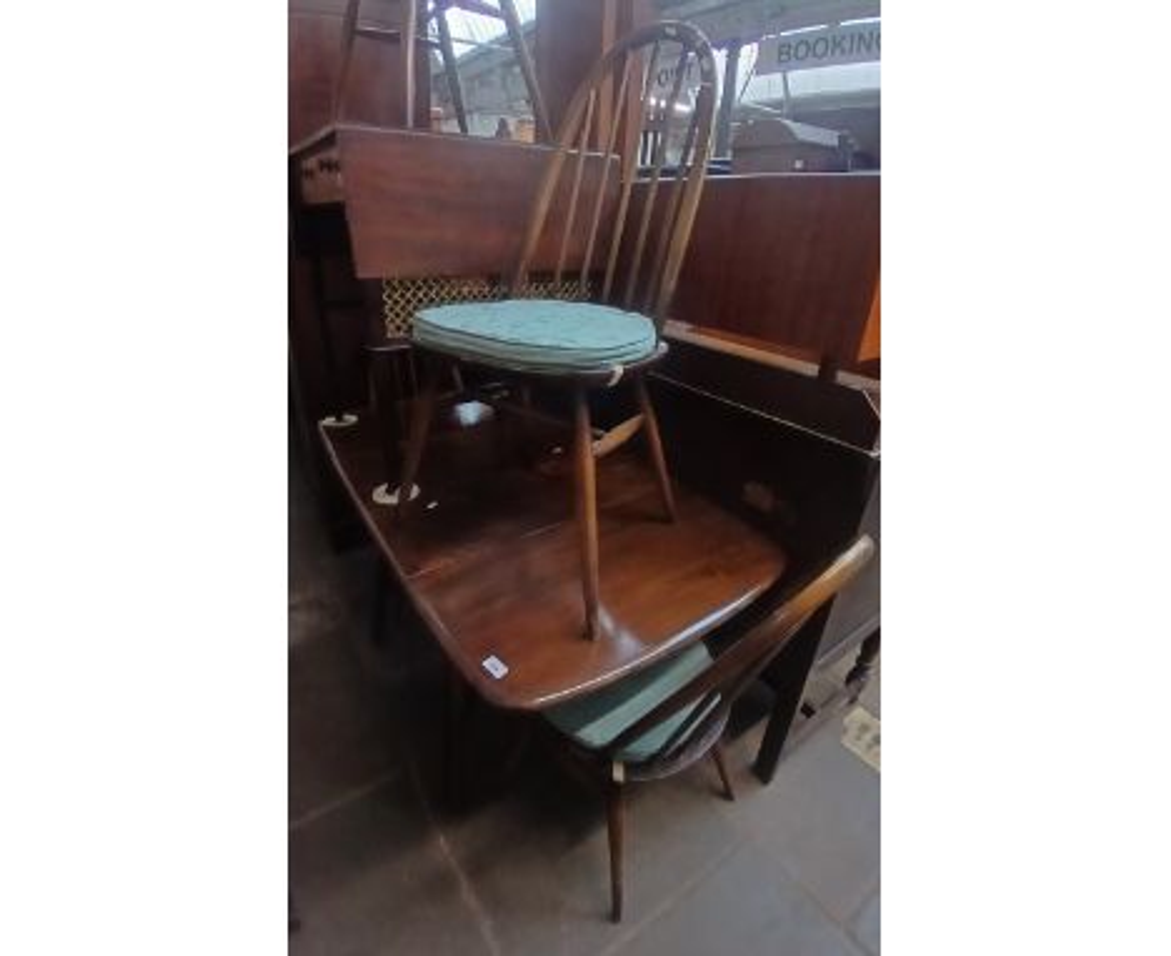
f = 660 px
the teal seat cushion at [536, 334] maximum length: 0.354 m
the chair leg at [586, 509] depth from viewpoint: 0.961 m
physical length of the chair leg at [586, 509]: 0.363 m
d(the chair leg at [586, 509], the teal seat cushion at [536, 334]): 0.264 m
